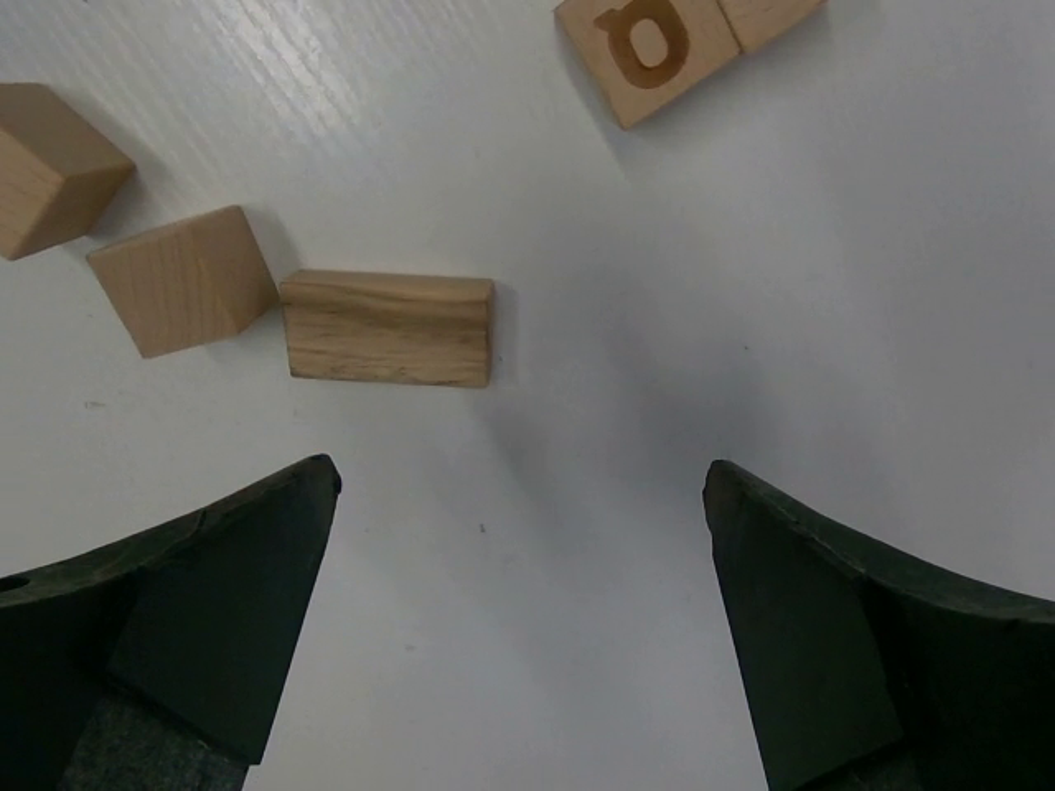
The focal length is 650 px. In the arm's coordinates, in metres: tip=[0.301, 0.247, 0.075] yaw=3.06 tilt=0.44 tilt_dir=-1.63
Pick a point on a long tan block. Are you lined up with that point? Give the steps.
Long tan block: pixel (391, 328)
Where the gripper would land: (528, 367)
Gap right in the picture ~ -0.038 m
Gap up in the picture ~ 0.019 m
Picture right, in the arm's axes = (cos(yaw), sin(yaw)) = (cos(3.06), sin(3.06)) = (-0.997, 0.082)
Picture up, in the arm's axes = (-sin(yaw), cos(yaw)) = (-0.082, -0.997)
Move = gap right * picture right + gap up * picture up = -0.038 * (-0.997, 0.082) + 0.019 * (-0.082, -0.997) = (0.036, -0.022) m
New position = tip + move = (0.301, 0.247) + (0.036, -0.022) = (0.337, 0.225) m
Length of the move = sqrt(0.036**2 + (-0.022)**2) = 0.042 m
Lined up (within 0.02 m)? 0.042 >= 0.02, so no
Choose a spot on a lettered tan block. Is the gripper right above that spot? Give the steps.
Lettered tan block: pixel (651, 46)
Where the gripper would land: (528, 367)
Gap right in the picture ~ 0.030 m
Gap up in the picture ~ 0.089 m
Picture right, in the arm's axes = (cos(yaw), sin(yaw)) = (cos(3.06), sin(3.06)) = (-0.997, 0.082)
Picture up, in the arm's axes = (-sin(yaw), cos(yaw)) = (-0.082, -0.997)
Move = gap right * picture right + gap up * picture up = 0.030 * (-0.997, 0.082) + 0.089 * (-0.082, -0.997) = (-0.037, -0.086) m
New position = tip + move = (0.301, 0.247) + (-0.037, -0.086) = (0.264, 0.161) m
Length of the move = sqrt((-0.037)**2 + (-0.086)**2) = 0.094 m
Lined up (within 0.02 m)? 0.094 >= 0.02, so no
